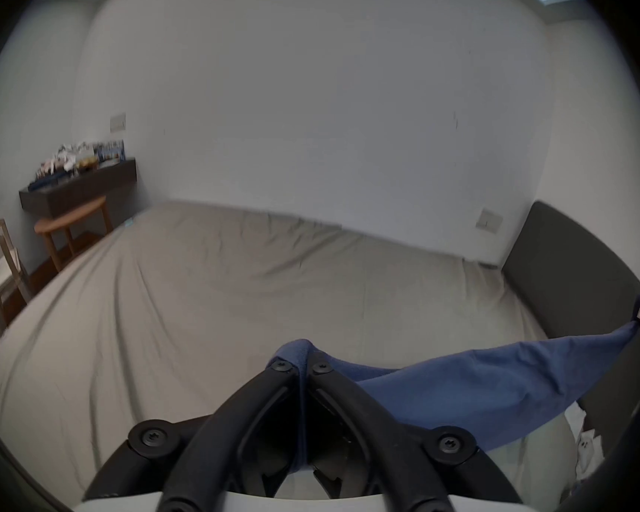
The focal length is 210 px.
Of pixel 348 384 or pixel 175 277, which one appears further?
pixel 175 277

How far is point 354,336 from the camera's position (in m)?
0.475

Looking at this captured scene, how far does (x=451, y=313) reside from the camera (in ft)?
1.980

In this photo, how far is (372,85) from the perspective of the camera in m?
0.656

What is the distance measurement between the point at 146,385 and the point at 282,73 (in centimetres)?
107.6

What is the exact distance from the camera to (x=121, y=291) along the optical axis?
1.320 feet

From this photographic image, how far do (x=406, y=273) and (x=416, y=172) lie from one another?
44.6 centimetres

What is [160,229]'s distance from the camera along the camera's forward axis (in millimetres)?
690

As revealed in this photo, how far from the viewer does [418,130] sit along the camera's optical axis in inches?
28.78

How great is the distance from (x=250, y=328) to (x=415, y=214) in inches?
33.53

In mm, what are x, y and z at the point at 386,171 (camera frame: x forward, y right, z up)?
(836, 288, 362)

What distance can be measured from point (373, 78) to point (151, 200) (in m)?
1.310

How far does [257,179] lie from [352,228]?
19.50 inches

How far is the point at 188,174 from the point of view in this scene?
886 millimetres

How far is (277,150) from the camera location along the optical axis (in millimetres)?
823

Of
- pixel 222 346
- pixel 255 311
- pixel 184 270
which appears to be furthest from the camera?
pixel 184 270

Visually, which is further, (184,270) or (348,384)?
(184,270)

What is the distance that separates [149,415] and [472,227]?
136.0 centimetres

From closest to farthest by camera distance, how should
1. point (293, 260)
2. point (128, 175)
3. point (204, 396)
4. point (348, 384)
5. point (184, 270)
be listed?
point (348, 384), point (204, 396), point (184, 270), point (293, 260), point (128, 175)

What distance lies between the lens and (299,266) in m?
0.668

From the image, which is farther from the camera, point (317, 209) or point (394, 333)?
point (317, 209)

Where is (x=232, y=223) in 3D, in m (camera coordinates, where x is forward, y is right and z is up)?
(0.823, -0.359, 0.137)

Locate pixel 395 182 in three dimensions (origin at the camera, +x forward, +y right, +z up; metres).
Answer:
(0.857, 0.332, 0.321)
